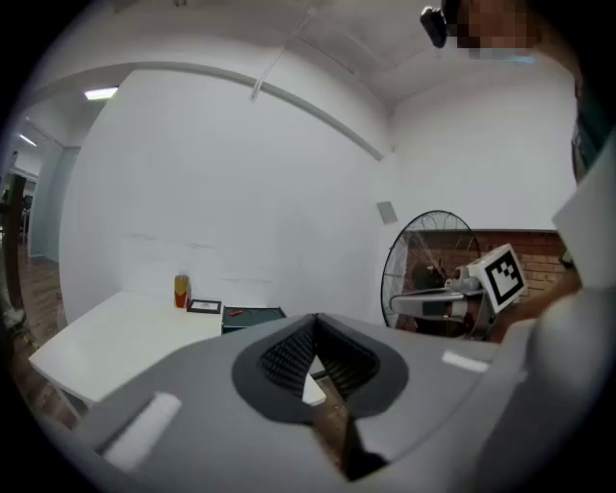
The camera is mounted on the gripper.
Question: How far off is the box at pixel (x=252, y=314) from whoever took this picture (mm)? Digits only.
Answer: 515

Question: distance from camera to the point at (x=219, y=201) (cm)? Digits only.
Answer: 63

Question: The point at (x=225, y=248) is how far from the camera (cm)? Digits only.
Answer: 66

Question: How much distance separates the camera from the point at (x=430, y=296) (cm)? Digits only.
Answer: 15

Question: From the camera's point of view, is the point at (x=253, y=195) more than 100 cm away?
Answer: no

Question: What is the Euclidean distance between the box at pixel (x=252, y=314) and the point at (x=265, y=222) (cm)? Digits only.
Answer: 46

